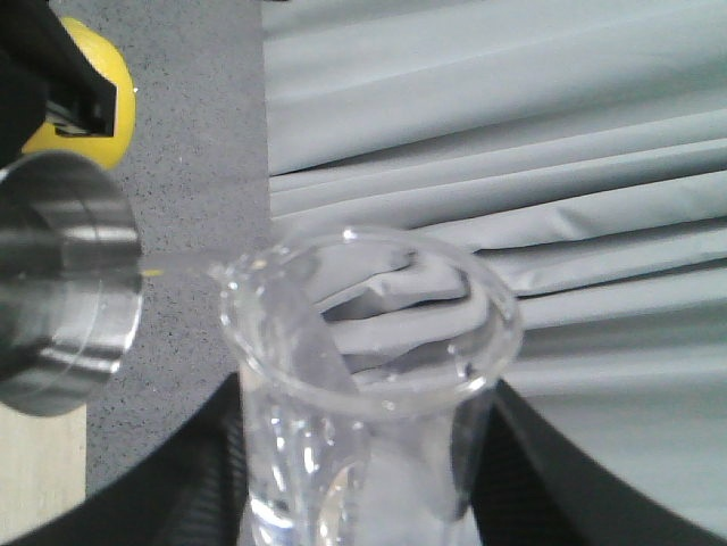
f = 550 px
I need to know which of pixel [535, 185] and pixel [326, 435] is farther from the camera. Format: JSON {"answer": "pixel [535, 185]"}
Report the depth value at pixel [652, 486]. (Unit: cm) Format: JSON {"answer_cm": 56.6}
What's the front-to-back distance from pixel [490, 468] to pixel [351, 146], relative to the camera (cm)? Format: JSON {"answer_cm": 59.0}
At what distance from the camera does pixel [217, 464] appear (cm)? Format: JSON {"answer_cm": 8.5}
